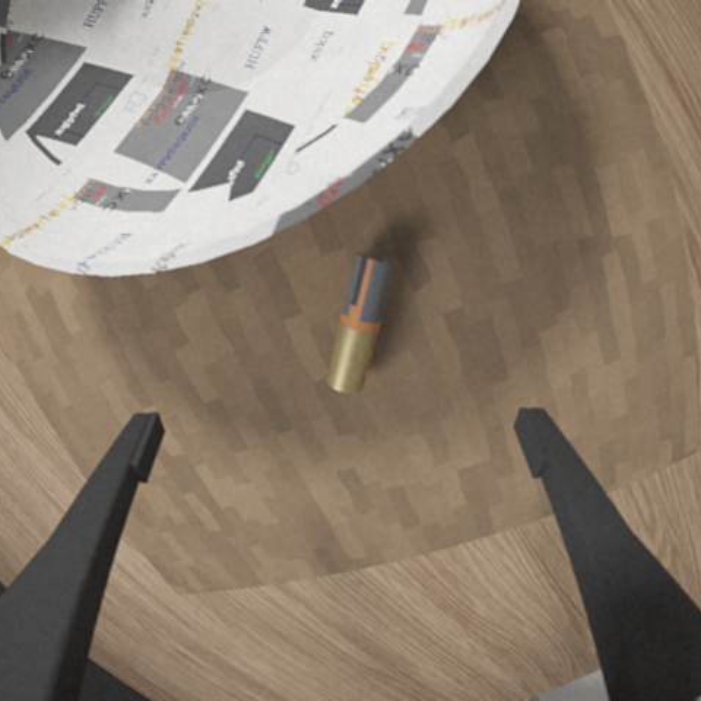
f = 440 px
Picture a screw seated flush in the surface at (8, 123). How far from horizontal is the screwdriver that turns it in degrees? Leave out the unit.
40
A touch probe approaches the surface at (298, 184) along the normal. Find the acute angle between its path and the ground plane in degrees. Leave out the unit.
28
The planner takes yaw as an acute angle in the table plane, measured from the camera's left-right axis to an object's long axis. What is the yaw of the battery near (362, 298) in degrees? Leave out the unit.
77
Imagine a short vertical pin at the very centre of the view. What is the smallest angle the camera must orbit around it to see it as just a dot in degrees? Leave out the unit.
22
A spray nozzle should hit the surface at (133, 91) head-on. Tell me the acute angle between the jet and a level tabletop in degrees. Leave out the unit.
58
